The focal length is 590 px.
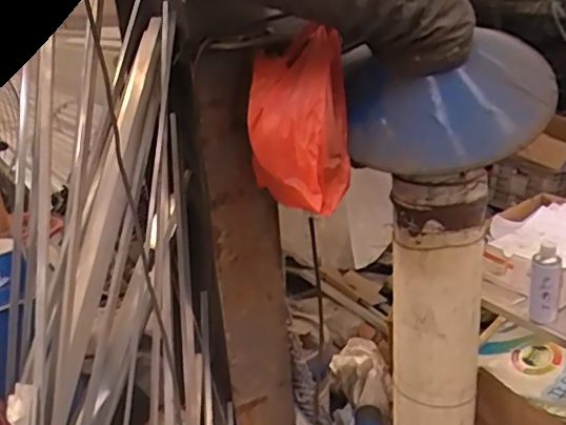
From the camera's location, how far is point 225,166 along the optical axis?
1.262 m

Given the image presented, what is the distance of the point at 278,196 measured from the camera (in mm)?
1176

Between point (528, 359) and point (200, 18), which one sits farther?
point (528, 359)

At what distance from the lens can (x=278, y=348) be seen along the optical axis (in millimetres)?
1428

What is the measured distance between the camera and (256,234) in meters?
1.290

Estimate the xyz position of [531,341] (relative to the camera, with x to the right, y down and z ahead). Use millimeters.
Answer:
(700, 363, 1669)

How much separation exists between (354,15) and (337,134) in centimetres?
21.1

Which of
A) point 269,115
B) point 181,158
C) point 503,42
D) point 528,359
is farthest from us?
point 528,359

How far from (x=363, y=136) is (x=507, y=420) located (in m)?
0.830

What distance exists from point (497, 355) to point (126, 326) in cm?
104.8

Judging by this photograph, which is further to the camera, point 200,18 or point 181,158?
point 181,158

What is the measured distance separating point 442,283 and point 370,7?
0.609 m

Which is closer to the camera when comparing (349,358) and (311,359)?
(311,359)

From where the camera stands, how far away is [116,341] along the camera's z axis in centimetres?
139.1

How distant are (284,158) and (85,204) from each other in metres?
0.451

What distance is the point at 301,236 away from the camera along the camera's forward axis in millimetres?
2417

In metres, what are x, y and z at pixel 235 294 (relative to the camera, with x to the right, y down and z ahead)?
(-0.107, 0.182, 1.320)

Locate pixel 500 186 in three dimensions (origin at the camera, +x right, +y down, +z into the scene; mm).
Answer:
(1024, -122, 2795)

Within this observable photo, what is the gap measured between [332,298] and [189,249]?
902 millimetres

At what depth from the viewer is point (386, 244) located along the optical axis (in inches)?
95.56

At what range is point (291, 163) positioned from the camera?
1.087 m

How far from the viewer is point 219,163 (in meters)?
1.262

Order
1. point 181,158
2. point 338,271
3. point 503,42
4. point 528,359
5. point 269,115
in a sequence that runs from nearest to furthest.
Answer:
point 269,115 → point 503,42 → point 181,158 → point 528,359 → point 338,271
